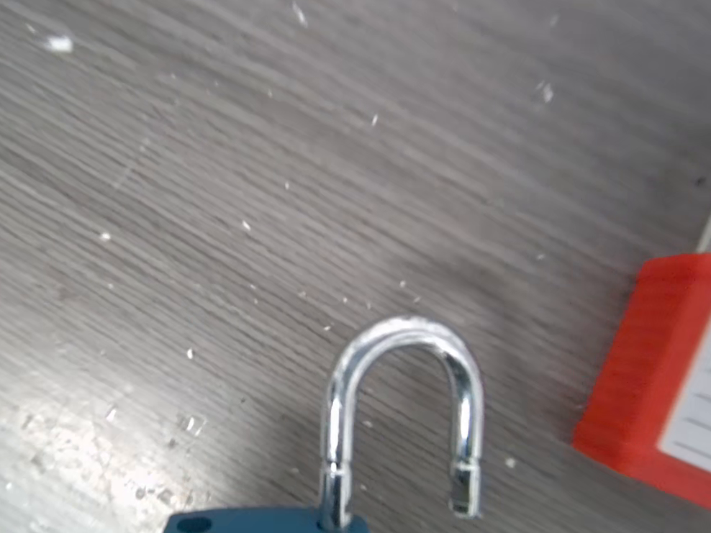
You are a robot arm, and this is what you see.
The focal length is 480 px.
### Given the point at column 17, row 252 and the point at column 237, row 522, return the one farther from the camera.
point at column 17, row 252

### So how far is the point at column 203, row 112 from the point at column 301, row 342? I need it in meters. Leave out the unit.
0.06

### Tell me the distance between the point at column 550, row 75 and the point at column 237, row 522. I need it in meters. Leave out the unit.
0.12

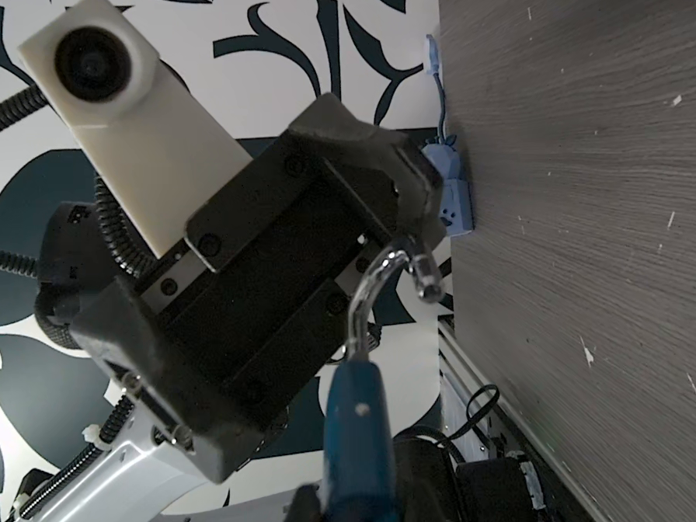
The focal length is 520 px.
### Given the point at column 661, row 56 and the point at column 80, row 379, return the one farther from the camera.
point at column 80, row 379

### So how far is the point at column 80, row 379 from the point at column 661, row 56? I need it in meters. Leave out the unit.
0.74

### Tell me the distance between the point at column 464, row 142 and the point at column 565, row 220. I need it in meters. Leave out the unit.
0.23

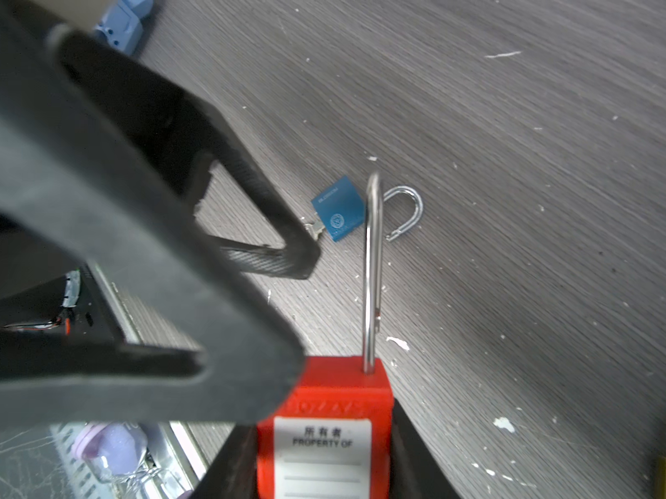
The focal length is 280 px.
### Given the point at column 545, row 305 and the point at column 400, row 420, return the one farther from the camera.
point at column 545, row 305

### So how far is the point at column 361, row 430 from the point at column 545, row 305? I need it in meters. Leave out the unit.
0.17

### Tell me the distance between the point at column 513, row 104 and the point at column 366, row 423. I need it in meters. Leave out the unit.
0.23

